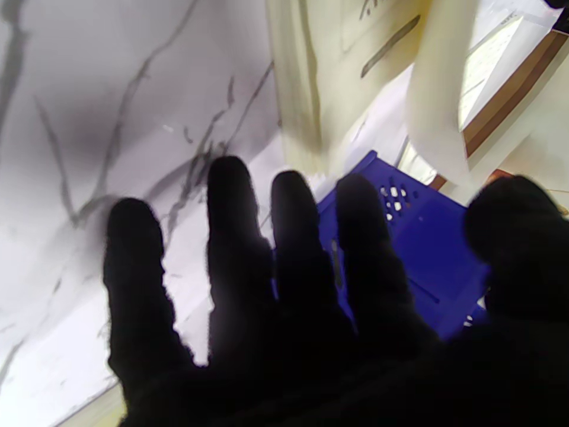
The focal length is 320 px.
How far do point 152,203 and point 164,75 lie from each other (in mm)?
49

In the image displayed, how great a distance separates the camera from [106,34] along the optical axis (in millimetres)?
77

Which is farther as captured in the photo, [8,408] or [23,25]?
[8,408]

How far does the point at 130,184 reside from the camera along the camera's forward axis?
109 mm

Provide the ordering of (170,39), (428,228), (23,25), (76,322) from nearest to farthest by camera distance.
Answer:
(23,25), (170,39), (76,322), (428,228)

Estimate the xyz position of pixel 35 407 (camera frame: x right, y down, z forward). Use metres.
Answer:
(-0.109, 0.085, 0.135)

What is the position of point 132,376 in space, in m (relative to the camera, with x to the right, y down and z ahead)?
(-0.038, 0.041, 0.079)

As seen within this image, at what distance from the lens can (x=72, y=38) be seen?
0.234 ft

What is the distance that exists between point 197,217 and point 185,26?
8.3cm

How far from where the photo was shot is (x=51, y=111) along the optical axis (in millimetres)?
76

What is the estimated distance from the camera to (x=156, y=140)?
0.108 meters

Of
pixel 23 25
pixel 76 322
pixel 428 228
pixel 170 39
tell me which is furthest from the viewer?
pixel 428 228

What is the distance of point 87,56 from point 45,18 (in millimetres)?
11

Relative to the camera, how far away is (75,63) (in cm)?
7.5

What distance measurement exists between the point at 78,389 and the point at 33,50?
6.21 inches

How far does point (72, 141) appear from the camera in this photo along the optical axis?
84 mm

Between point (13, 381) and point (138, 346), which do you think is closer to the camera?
point (138, 346)

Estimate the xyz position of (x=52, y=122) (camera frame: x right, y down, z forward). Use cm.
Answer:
(-5.8, -2.3, 7.8)

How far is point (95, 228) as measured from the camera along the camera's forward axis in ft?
0.348

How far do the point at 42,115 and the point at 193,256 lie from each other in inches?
4.21

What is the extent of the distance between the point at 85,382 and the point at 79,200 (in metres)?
0.112

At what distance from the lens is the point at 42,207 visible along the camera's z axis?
88 mm

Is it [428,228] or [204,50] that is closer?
[204,50]
